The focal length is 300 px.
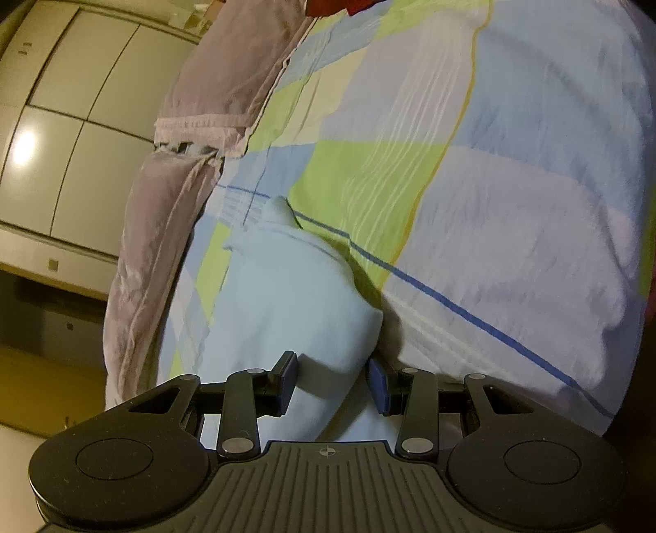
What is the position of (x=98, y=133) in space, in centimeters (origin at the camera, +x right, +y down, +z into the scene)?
(-160.5, -107.0, 154.6)

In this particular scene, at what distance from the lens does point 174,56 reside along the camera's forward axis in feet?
5.19

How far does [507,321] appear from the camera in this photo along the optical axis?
101 mm

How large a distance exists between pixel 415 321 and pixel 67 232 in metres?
2.50

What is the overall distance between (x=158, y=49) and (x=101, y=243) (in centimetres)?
153.4

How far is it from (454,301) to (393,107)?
0.16m

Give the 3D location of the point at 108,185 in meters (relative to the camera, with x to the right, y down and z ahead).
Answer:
(-1.549, -0.695, 1.730)

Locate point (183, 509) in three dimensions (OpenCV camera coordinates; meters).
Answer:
(-0.023, 0.039, 0.036)

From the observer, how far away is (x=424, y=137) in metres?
0.16

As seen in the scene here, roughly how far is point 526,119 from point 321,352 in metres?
0.15

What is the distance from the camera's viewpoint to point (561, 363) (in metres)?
0.08

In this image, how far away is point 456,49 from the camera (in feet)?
0.49

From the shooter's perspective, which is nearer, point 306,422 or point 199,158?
point 306,422

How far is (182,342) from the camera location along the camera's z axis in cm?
58.5

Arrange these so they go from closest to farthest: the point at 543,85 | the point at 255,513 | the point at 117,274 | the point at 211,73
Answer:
1. the point at 255,513
2. the point at 543,85
3. the point at 211,73
4. the point at 117,274

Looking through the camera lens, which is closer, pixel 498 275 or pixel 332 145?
pixel 498 275

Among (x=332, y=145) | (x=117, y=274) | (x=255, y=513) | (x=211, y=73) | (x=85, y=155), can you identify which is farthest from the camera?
(x=85, y=155)

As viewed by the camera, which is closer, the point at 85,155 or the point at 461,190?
the point at 461,190

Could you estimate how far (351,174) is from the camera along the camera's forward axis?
0.22 metres

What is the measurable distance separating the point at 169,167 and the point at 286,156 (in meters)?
0.48

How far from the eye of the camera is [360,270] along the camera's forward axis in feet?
0.56

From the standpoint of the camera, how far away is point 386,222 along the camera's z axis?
0.561 feet

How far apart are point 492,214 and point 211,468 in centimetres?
13.5
